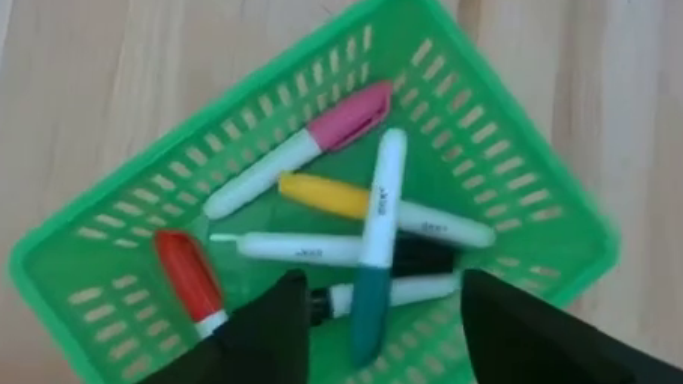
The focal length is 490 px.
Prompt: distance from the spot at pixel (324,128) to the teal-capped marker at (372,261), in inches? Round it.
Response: 2

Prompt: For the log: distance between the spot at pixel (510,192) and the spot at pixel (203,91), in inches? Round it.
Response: 5

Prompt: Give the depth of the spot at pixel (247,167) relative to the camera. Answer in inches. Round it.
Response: 7

